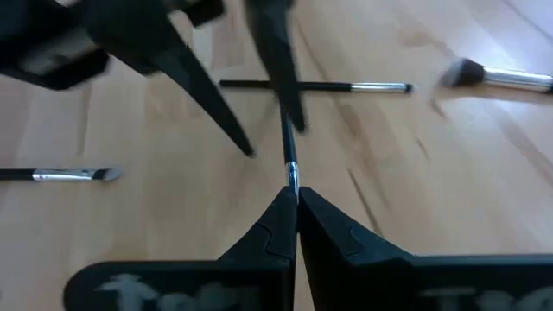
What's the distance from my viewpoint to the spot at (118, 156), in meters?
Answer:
about 0.19 m
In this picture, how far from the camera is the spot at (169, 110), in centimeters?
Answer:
about 22 cm
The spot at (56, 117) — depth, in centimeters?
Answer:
about 21 cm
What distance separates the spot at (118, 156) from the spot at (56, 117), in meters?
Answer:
about 0.07 m
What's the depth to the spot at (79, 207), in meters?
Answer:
about 0.18 m
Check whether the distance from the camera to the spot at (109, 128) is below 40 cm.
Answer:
yes
